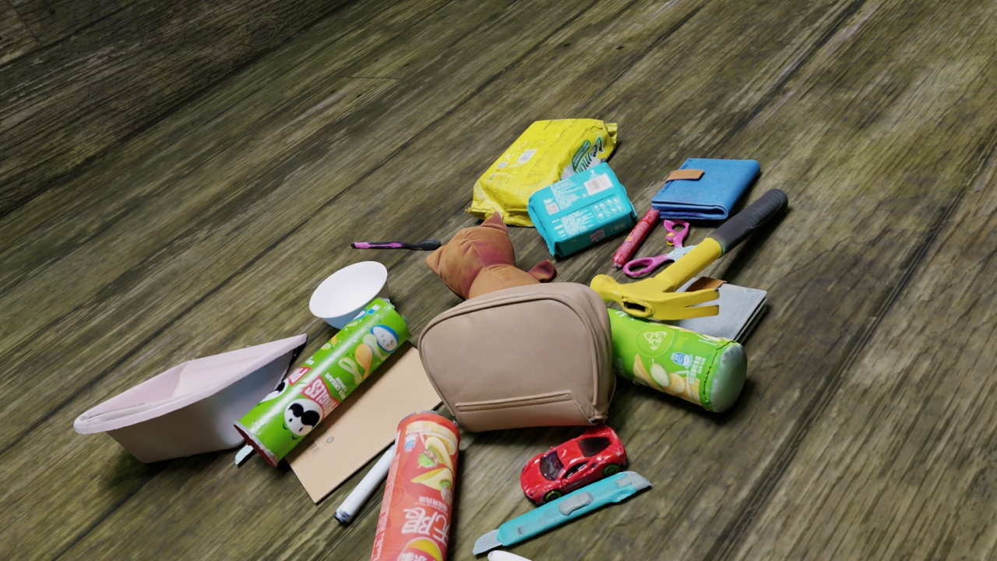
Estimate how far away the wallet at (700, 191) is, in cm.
95.6
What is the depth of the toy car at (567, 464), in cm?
69.0
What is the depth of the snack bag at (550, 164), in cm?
113.2
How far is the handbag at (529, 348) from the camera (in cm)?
74.2
